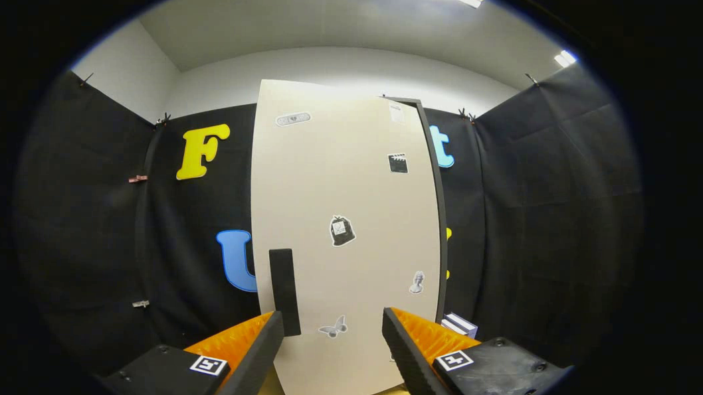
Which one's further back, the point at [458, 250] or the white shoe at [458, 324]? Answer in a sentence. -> Looking at the point at [458, 250] and the white shoe at [458, 324], the one further back is the point at [458, 250].
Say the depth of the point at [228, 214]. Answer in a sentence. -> The point at [228, 214] has a depth from the camera of 71.9 centimeters.
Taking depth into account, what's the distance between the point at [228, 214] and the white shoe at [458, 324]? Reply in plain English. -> Straight-line distance, the point at [228, 214] to the white shoe at [458, 324]: 90.4 centimeters.
